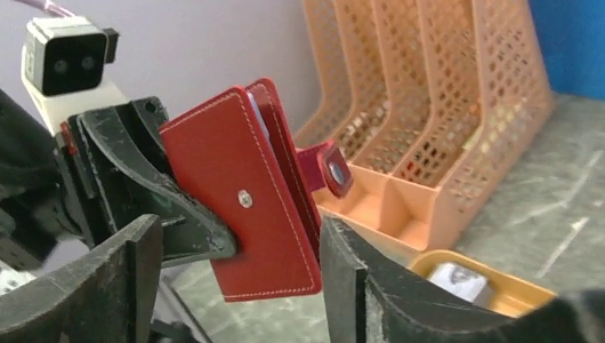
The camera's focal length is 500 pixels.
- viewer distance to the spot at pixel 169,77: 818 mm
- closer: the spot at pixel 366,55 or the orange tray at 515,295: The orange tray at 515,295
- nearer item, the spot at pixel 378,118 vs the spot at pixel 468,276: The spot at pixel 468,276
- the spot at pixel 136,269 distance to camera: 110 mm
- estimated depth of the spot at pixel 280,127: 237 mm
